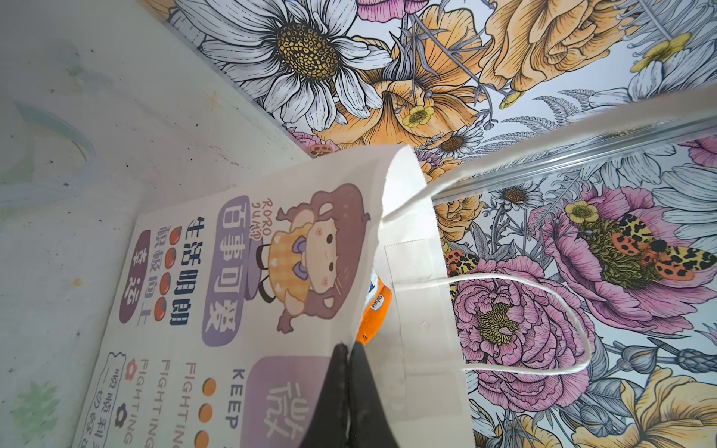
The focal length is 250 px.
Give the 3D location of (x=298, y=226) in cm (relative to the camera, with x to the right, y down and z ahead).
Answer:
(-2.8, 0.5, 14.1)

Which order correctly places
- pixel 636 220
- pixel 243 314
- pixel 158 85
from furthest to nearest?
pixel 636 220 → pixel 158 85 → pixel 243 314

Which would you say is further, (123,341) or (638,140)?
(638,140)

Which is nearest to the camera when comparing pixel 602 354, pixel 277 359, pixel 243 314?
pixel 277 359

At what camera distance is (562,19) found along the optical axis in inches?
15.10

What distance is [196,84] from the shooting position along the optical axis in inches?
14.00

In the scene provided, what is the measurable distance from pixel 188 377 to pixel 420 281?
19.8cm

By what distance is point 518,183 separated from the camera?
733 mm

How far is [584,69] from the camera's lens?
461 mm

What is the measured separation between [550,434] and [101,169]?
89.9cm

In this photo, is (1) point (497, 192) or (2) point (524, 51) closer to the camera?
(2) point (524, 51)

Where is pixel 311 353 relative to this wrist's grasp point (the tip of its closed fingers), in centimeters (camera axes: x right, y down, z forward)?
(-1.6, 0.5, 1.6)

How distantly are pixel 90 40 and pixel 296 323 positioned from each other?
348 millimetres

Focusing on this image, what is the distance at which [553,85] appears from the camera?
48.8cm

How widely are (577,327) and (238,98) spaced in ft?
2.770

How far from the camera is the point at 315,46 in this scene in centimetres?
39.5

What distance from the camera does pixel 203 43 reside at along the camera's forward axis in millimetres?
385

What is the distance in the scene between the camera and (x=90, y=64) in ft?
0.821

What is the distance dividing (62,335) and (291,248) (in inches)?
8.39

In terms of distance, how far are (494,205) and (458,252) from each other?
0.169m

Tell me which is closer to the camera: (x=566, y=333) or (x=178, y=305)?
(x=178, y=305)

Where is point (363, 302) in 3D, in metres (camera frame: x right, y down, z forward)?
(0.006, 0.033, 0.103)

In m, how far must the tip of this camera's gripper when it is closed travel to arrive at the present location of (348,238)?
0.048

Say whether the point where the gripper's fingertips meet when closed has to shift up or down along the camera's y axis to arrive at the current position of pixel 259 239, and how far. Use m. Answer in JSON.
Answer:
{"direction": "up", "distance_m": 0.038}

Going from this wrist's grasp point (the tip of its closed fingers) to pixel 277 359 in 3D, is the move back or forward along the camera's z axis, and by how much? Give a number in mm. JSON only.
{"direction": "forward", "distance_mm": 26}

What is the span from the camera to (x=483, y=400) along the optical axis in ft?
2.070

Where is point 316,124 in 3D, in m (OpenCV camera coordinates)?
(-0.072, -0.185, 0.545)
